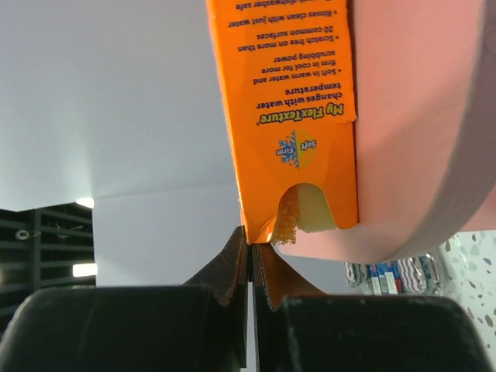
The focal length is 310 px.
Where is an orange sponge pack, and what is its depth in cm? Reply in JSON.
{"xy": [283, 50], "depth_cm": 9.7}
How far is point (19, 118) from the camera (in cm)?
51.8
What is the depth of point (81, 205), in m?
3.065
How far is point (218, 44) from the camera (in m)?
0.097
